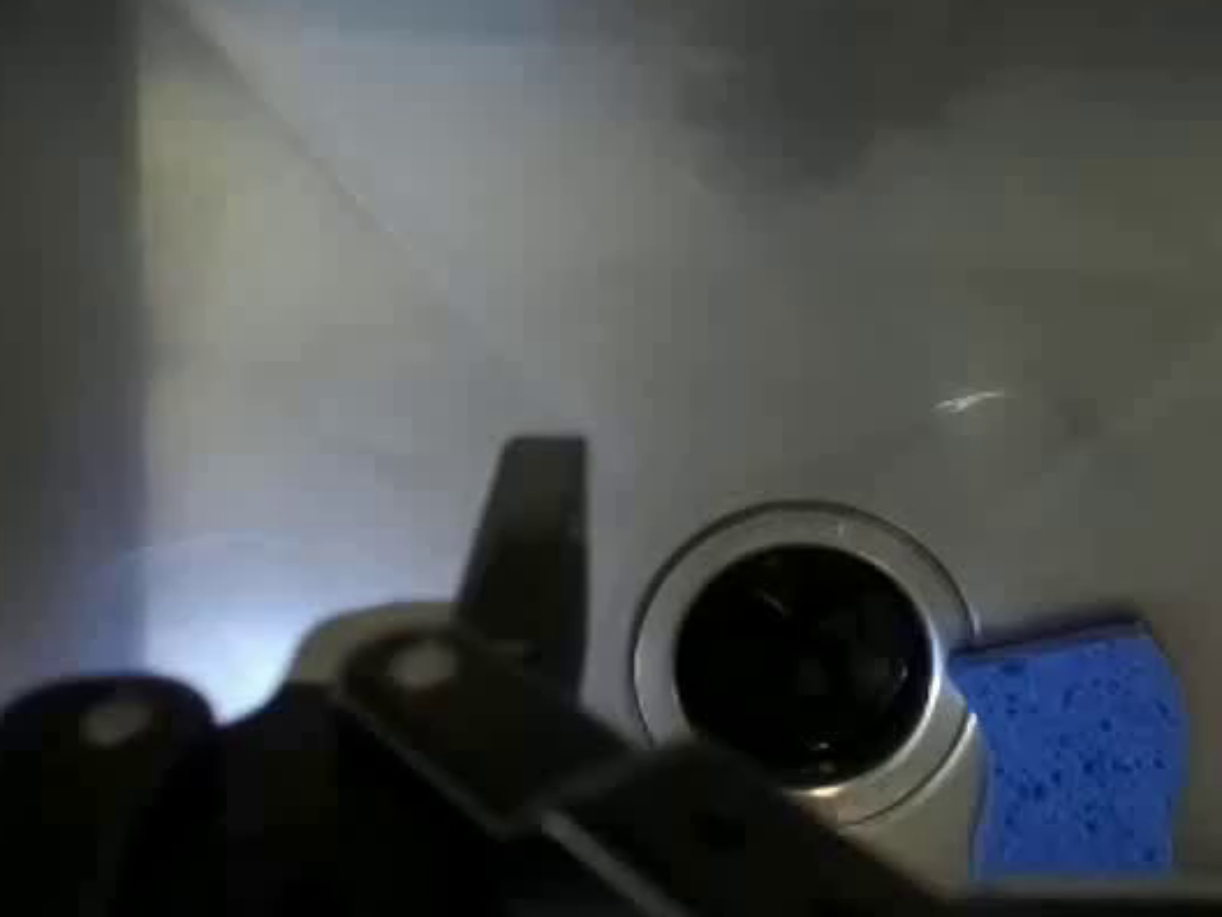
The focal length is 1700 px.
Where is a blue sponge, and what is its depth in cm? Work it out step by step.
Pixel: (1072, 691)
Edge pixels: (988, 764), (1188, 741)
Size in pixels = sqrt((1188 - 988)^2 + (764 - 741)^2) = 201 px
Actual size ≈ 6.5 cm
Distance = focal length * actual size / size in pixels = 1700 * 6.5 / 201 = 55.0 cm
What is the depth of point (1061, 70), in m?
0.534
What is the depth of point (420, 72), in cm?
53.3
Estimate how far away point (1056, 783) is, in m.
0.559
